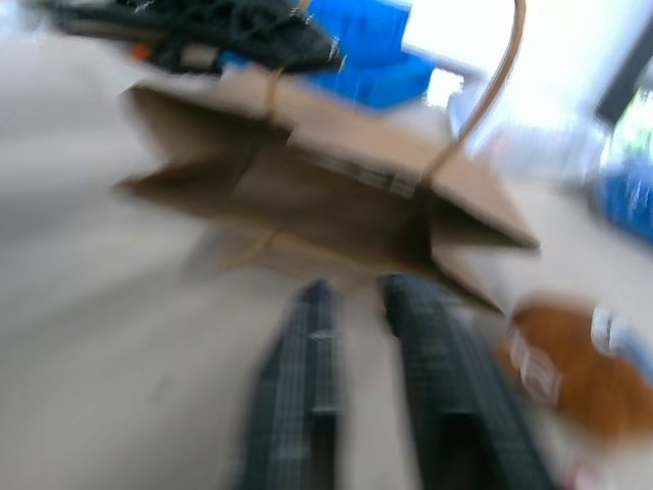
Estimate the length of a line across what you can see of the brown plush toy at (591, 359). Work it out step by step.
Actual size: about 5.7 cm
Endpoints: (560, 411), (614, 321)
Size in the image = sqrt((614 - 560)^2 + (411 - 321)^2) = 105 px
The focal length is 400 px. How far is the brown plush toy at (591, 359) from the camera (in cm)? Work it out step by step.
Distance = focal length * actual size / size in the image = 400 * 5.7 / 105 = 21.7 cm
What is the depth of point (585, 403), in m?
0.200
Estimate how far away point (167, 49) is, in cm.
17.0
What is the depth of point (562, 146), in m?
0.474
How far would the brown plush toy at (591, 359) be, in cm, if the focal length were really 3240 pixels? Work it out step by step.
Distance = focal length * actual size / size in the image = 3240 * 5.7 / 105 = 175.9 cm
